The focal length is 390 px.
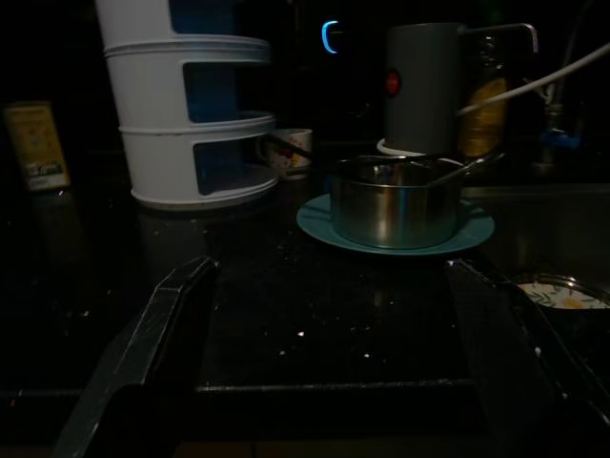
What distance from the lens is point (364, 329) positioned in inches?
10.65

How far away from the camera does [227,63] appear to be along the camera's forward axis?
503 mm

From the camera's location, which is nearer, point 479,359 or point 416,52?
point 479,359

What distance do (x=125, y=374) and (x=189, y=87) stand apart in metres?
0.48

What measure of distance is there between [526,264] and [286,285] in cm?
49.9

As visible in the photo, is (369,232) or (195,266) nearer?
(195,266)

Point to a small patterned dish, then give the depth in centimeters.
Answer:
(561, 291), 54.3 centimeters

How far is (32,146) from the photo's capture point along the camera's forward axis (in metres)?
0.62

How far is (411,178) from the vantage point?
0.45m

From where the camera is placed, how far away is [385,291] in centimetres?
31.8

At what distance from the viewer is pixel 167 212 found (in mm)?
524

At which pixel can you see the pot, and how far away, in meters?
(395, 201), 0.376 meters

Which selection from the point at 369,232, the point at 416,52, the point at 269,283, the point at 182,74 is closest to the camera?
the point at 269,283

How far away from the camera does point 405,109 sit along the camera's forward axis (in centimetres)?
60.8

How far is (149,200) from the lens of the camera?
537 millimetres

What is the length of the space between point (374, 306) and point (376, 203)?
120mm

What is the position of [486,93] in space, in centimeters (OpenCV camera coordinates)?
(30.4, -22.2, 65.1)

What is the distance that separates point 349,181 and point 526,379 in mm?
332

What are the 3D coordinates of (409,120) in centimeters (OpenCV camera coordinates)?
(16.2, -16.5, 60.9)
